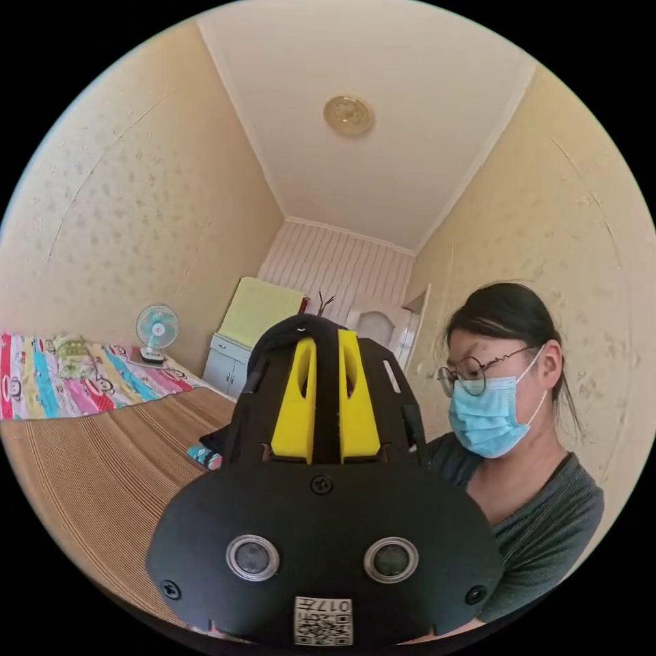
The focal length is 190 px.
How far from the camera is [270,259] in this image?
3.001 meters

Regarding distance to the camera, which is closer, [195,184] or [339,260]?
[195,184]

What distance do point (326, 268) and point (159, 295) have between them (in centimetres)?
234.2

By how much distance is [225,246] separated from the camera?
2225 millimetres

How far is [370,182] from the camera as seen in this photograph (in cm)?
196.8

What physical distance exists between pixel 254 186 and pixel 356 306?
2.390 m

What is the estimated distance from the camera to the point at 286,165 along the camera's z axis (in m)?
1.990

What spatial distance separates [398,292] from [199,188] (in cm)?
307.7

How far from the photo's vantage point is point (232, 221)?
7.027 feet

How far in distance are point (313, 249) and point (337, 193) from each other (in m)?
0.980

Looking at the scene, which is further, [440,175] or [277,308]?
[277,308]

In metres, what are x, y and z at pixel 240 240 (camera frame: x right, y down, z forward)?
(-1.296, -1.364, 2.428)

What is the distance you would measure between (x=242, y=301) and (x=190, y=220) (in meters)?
1.344

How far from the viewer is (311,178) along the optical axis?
2.152 m

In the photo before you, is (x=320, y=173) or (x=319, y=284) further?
(x=319, y=284)

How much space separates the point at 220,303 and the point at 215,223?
43.59 inches

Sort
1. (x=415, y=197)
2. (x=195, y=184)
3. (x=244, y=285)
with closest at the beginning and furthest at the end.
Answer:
(x=195, y=184) < (x=415, y=197) < (x=244, y=285)

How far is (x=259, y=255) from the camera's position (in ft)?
9.648

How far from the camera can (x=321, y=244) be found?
118.22 inches

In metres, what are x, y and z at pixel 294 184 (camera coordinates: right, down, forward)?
(-0.524, -2.216, 2.312)

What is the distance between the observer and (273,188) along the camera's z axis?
8.090 feet

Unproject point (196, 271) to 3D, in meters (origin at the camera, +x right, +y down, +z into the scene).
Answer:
(-1.618, -0.759, 1.931)

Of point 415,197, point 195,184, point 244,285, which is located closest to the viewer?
point 195,184
